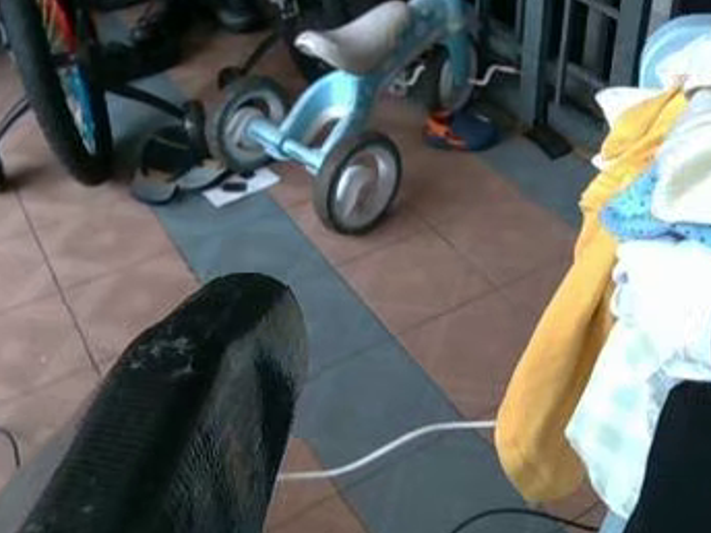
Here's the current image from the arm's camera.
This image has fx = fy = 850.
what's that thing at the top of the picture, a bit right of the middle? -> a light blue kids' ride-on bike
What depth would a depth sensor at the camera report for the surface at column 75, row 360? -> 4.0 ft
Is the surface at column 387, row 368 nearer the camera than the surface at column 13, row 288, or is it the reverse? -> the surface at column 387, row 368
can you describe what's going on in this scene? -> it's a tiled floor with brownish tiles and a grey strip running across it, seen from above. there are wheeled things and some footwear toward the back near a dark metal gate, and a pile of fabric on the right. a white cable runs across the floor, and a dark gripper part sticks up from the bottom left.
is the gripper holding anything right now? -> no, it doesn't look like it's holding or touching anything.
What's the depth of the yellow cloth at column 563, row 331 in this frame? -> 1.5 ft
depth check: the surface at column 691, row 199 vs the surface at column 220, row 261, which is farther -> the surface at column 220, row 261
